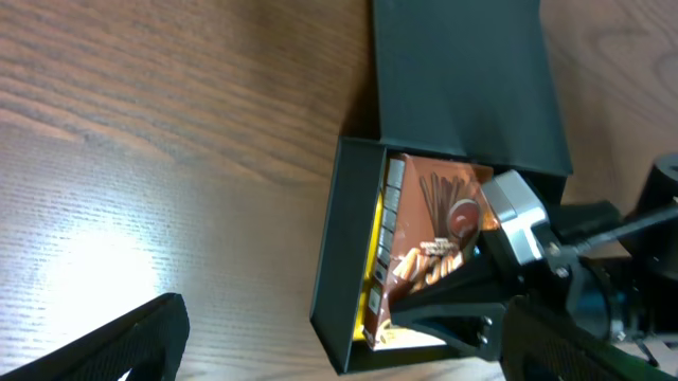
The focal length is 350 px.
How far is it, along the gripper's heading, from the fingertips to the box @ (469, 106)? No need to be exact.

About 21 centimeters.

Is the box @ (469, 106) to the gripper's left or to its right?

Right.

